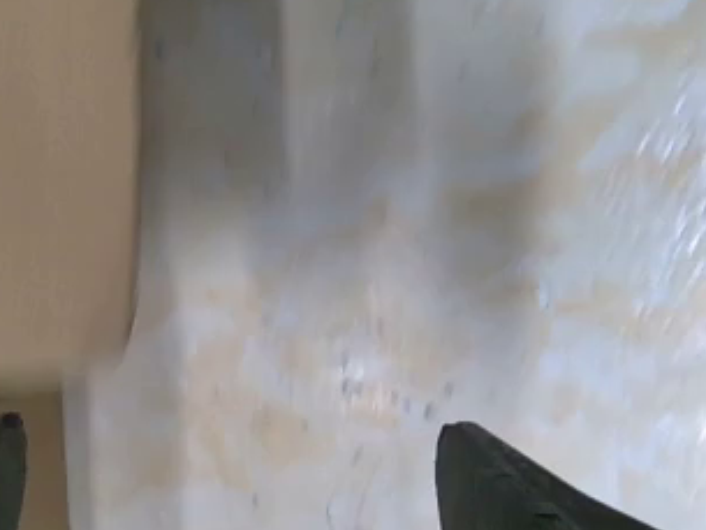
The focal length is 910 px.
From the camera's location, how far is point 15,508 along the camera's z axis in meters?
0.136

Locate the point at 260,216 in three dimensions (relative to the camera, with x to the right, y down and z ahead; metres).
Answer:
(-0.023, -0.012, 0.221)

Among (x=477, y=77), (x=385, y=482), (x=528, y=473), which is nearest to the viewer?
(x=528, y=473)

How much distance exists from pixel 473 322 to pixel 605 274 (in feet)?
0.102

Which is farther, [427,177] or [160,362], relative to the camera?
[160,362]

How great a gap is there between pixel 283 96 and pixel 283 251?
1.45 inches

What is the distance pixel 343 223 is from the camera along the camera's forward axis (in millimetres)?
218

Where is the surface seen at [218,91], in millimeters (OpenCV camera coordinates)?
(-32, -41, 216)

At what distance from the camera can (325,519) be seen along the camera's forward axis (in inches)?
9.32

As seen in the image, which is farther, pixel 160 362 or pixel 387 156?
pixel 160 362

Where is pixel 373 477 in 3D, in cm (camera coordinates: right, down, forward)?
(0.5, 5.5, 23.2)

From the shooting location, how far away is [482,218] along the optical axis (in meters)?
0.212

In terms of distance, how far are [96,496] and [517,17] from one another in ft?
0.545

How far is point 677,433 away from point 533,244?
0.055 meters

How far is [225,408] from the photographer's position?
0.235 meters

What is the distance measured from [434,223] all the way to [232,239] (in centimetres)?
4.9

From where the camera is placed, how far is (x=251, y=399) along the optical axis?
0.233 m

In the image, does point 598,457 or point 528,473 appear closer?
point 528,473

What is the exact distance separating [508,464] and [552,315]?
0.321 feet

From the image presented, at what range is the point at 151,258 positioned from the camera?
229mm

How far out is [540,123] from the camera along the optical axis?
0.206 m

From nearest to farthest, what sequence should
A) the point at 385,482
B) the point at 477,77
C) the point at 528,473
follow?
the point at 528,473
the point at 477,77
the point at 385,482

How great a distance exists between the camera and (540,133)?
20.6 centimetres
